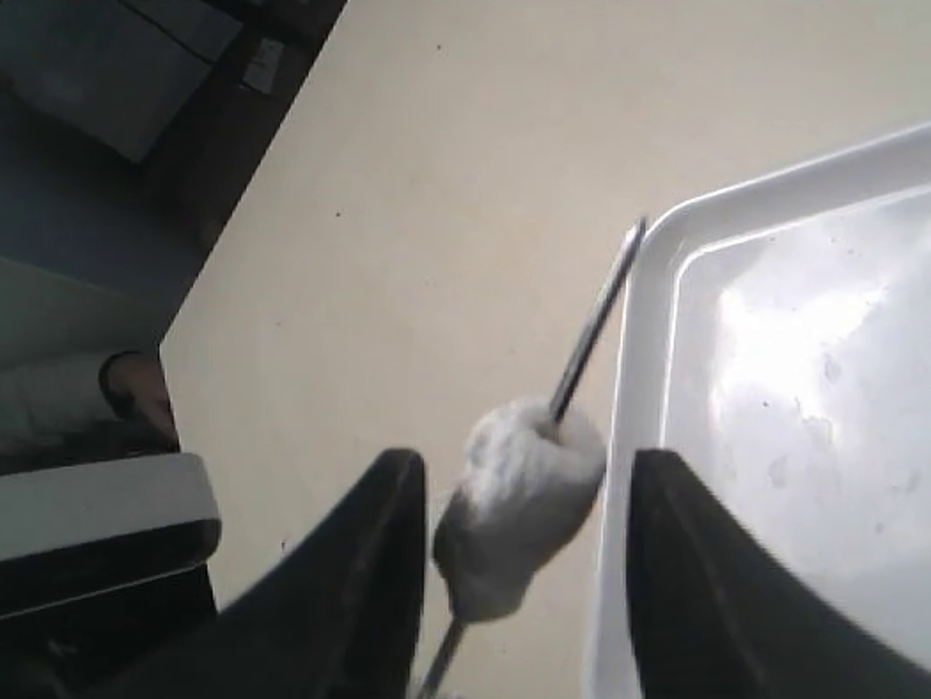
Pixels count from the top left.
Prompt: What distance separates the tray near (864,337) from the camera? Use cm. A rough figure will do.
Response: 26

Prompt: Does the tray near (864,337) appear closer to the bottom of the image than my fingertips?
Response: no

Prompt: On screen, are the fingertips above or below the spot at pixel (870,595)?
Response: above

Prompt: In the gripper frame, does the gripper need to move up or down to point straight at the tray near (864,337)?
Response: down

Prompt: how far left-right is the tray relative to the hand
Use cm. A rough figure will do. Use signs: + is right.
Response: +10

